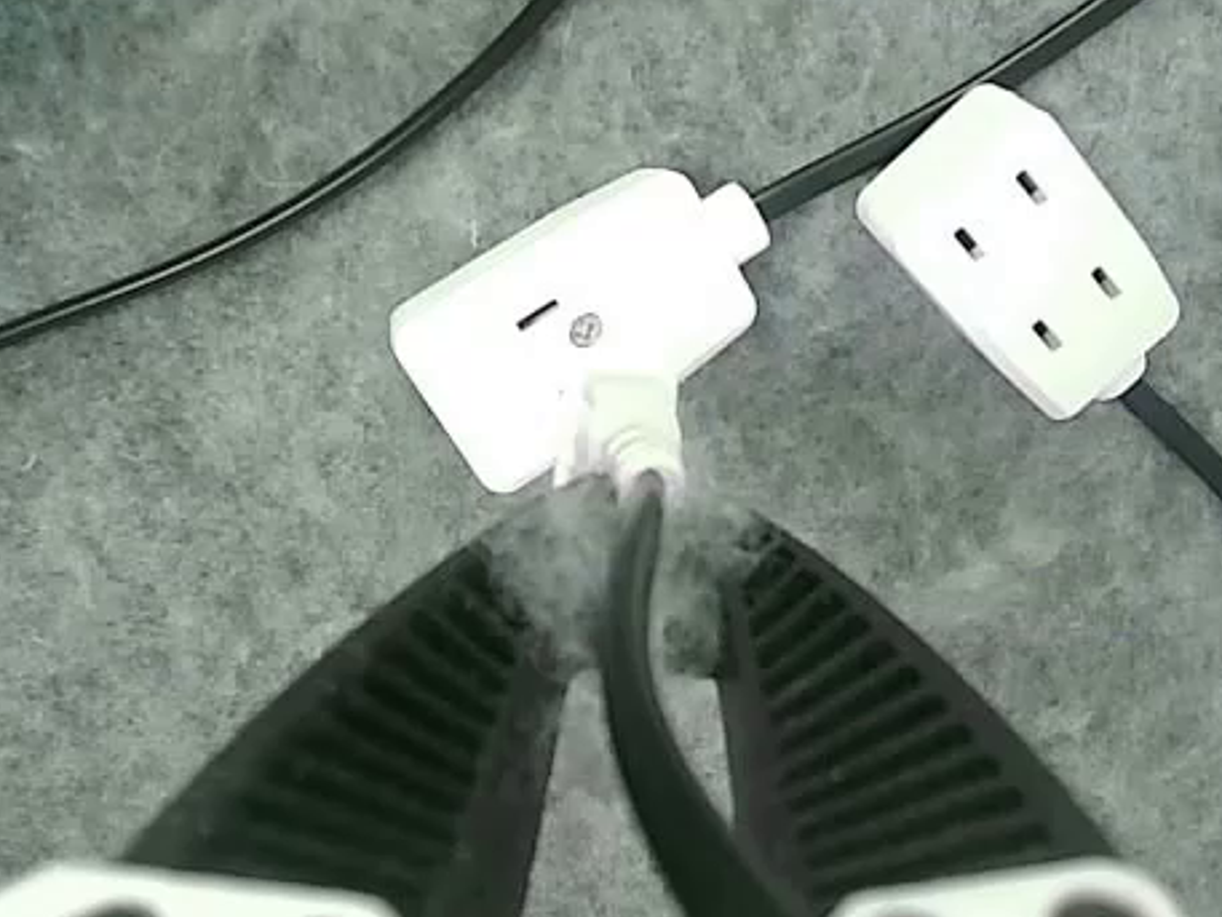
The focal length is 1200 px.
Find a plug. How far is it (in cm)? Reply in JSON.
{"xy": [993, 212], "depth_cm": 17.7}
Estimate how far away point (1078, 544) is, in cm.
21.9
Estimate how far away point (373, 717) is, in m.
0.10
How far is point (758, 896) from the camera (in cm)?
8.4
